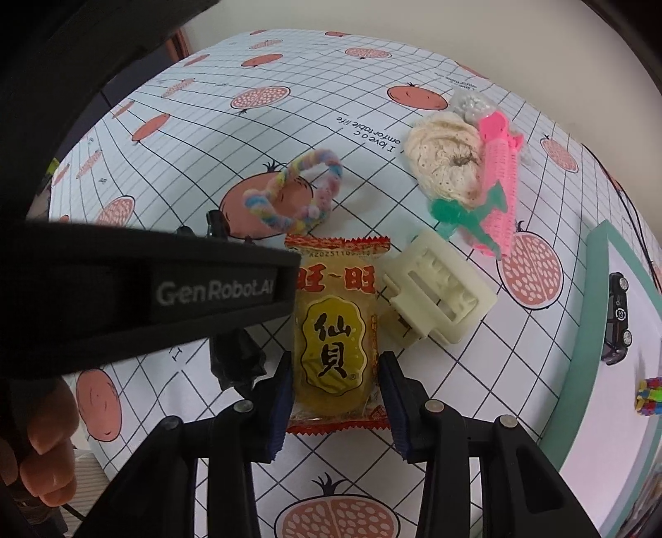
Range to the spot at 444,212? A rough figure will do.
Around 14 cm.

What is the distance between the camera and the spot at 315,104? A rough figure will do.
Around 22 cm.

Report the depth value at the spot at 426,323. A rough figure will do.
Around 11 cm.

How far away does the spot at 367,308 sit from the point where this was shot? A rough figure will do.
Around 11 cm.

Say which is nearer to the lens: the spot at 241,354 or the spot at 217,420.
The spot at 217,420.

What depth does the camera see the spot at 455,379 at? A rough figure will do.
Around 12 cm.

How far are the spot at 426,323 and the spot at 315,104 from each other? A rough figure will do.
Around 24 cm.

